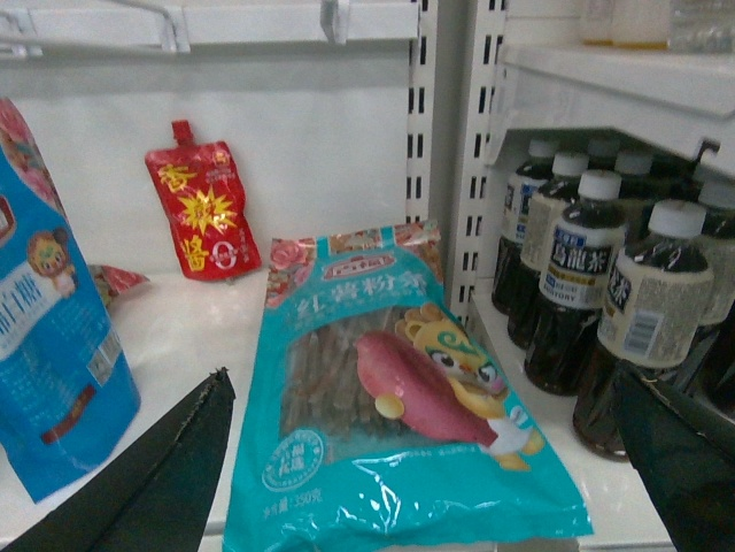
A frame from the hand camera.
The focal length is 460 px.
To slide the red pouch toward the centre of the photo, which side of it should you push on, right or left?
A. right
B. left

B

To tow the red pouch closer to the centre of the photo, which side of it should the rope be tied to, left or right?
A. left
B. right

B

